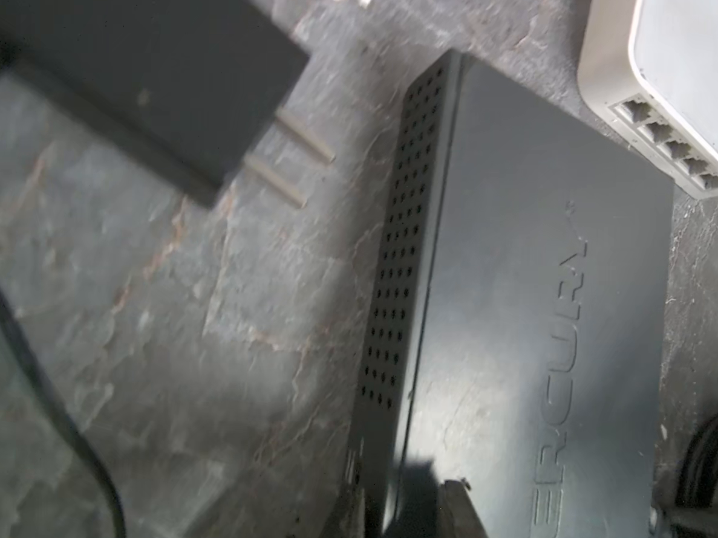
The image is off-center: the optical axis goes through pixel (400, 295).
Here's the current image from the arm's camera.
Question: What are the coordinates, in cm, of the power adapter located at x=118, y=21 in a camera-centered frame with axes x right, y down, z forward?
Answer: [-4.7, -4.0, 6.8]

